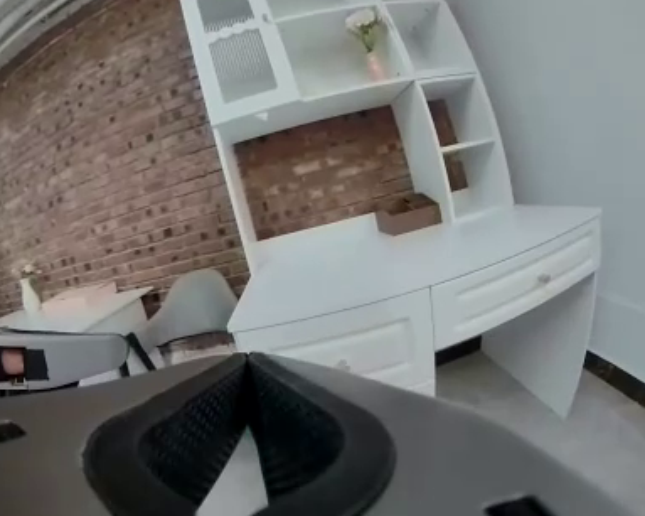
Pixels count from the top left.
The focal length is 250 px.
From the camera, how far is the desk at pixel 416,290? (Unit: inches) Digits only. 20.0
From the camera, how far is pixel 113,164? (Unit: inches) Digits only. 35.9
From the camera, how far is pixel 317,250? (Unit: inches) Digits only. 38.9
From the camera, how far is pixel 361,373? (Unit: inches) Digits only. 20.7
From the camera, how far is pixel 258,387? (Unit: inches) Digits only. 3.9
